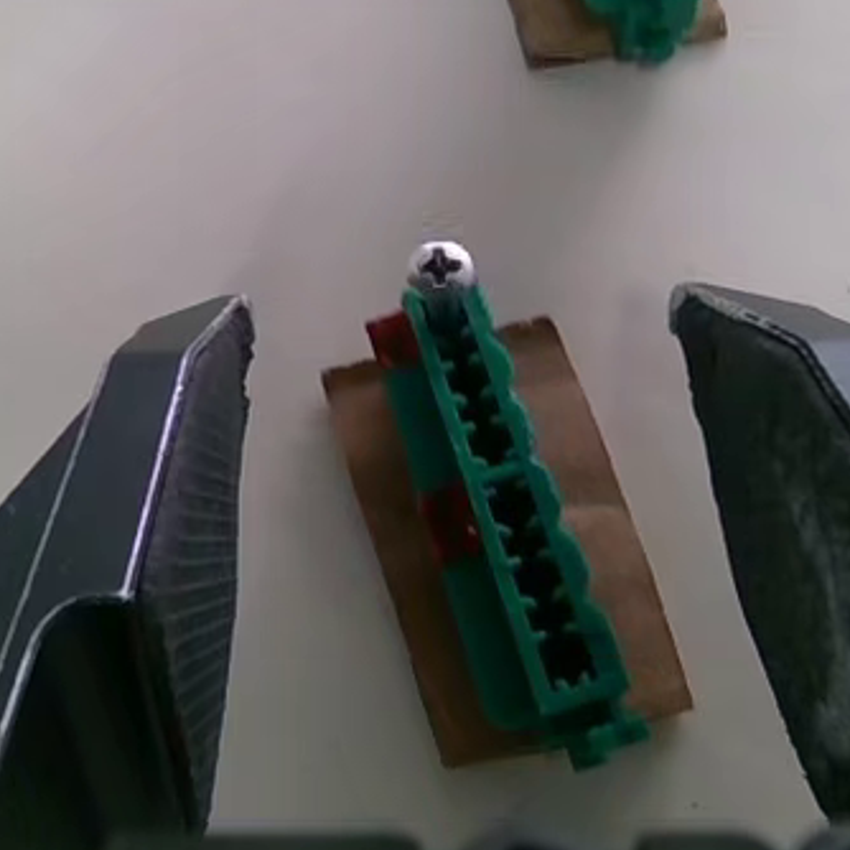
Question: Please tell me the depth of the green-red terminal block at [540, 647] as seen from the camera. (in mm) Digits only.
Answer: 86

